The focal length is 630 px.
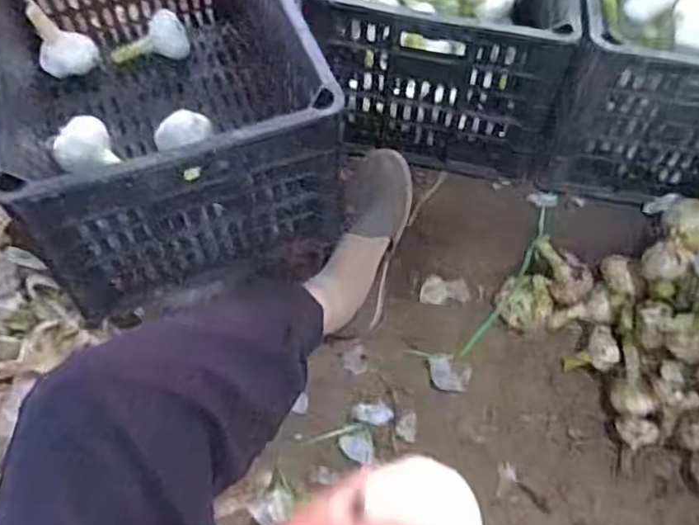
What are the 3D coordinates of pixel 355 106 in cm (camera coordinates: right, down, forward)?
(0.9, -18.8, 75.4)

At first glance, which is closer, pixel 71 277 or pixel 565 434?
pixel 71 277

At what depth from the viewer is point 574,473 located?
2.411 ft

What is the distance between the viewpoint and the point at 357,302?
0.760m

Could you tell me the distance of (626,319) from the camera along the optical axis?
2.499 ft

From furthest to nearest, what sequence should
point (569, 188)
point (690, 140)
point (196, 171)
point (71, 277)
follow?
point (569, 188) → point (690, 140) → point (71, 277) → point (196, 171)

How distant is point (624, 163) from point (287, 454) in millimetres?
530

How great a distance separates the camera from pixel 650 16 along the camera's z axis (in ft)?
2.132

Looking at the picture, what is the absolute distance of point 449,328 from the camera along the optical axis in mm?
821

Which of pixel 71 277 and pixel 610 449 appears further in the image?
pixel 610 449

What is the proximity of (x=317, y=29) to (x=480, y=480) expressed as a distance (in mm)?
535

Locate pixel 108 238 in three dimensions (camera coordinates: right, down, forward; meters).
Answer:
(-0.222, -0.024, 0.607)

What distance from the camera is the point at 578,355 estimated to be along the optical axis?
2.610ft

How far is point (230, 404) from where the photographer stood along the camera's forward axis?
518mm

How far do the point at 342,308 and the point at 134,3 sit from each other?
50.2cm

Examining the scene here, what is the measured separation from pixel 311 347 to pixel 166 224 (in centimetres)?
19.1

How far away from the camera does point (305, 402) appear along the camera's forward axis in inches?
30.01

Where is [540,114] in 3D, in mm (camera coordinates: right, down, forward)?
(221, -171, 707)

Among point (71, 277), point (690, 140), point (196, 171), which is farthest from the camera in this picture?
point (690, 140)

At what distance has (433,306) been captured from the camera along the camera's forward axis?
83.9 centimetres

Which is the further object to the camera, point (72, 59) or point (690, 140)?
point (72, 59)

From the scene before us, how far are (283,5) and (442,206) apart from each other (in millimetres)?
322

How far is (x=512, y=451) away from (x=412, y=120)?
413mm
